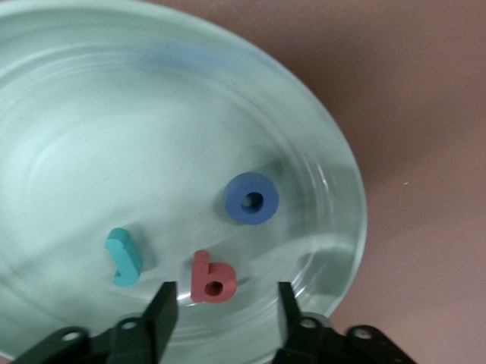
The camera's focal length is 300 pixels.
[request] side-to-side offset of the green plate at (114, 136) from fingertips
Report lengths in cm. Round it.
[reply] Left 4 centimeters
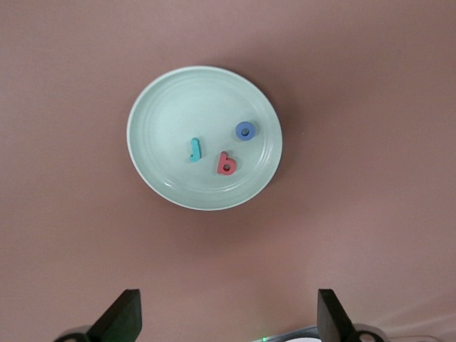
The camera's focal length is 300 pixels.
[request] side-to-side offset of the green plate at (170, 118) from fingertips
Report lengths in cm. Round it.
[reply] Left 9 centimeters
